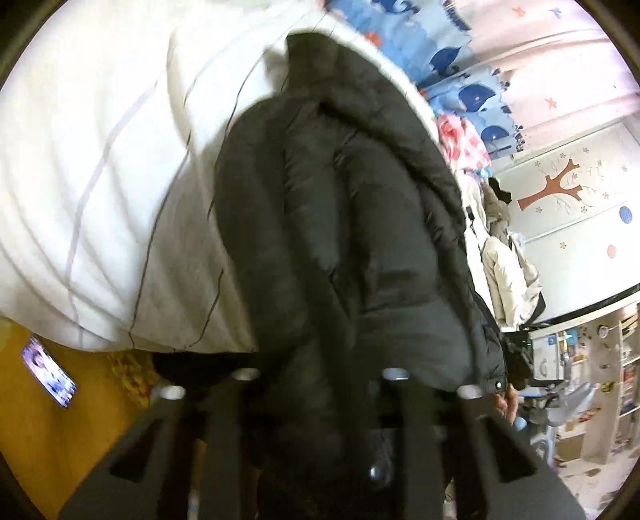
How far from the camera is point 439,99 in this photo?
87.1 centimetres

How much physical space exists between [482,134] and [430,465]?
5.419 feet

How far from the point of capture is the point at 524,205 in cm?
126.5

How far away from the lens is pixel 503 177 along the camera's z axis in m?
1.413

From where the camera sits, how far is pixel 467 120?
94.5 centimetres

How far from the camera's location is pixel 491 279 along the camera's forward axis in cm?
70.4

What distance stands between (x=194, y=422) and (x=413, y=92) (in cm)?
112.6

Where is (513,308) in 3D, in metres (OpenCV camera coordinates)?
(0.678, 0.148, 0.662)

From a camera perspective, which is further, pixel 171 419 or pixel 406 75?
pixel 406 75

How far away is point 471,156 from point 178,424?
4.237 feet

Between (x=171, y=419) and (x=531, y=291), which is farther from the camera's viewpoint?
(x=531, y=291)

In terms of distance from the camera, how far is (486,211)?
3.203 feet

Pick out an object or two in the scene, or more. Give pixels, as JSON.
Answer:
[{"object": "white duvet", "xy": [100, 180]}]

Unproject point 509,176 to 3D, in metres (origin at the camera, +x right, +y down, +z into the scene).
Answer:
(1.434, -0.683, 1.370)

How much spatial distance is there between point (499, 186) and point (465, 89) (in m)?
0.832

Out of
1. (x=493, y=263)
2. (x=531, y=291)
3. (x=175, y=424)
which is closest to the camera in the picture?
(x=175, y=424)

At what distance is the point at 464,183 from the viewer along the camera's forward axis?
0.885 meters

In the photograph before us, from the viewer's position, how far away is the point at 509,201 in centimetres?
135.7
